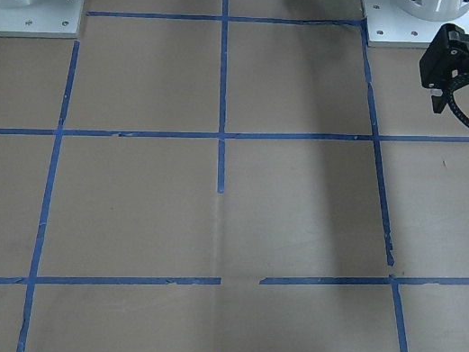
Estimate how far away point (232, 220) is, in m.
0.901
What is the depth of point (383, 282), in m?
0.863
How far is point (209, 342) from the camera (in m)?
0.809
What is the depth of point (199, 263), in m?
0.864
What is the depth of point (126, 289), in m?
0.838
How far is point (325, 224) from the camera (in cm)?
90.1
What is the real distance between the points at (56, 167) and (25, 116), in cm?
11.2
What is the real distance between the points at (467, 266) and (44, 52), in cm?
74.9
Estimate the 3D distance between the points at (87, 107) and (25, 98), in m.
0.100
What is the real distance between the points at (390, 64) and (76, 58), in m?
0.523
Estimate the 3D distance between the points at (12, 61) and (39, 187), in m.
0.252
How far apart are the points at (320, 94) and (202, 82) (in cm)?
19.5
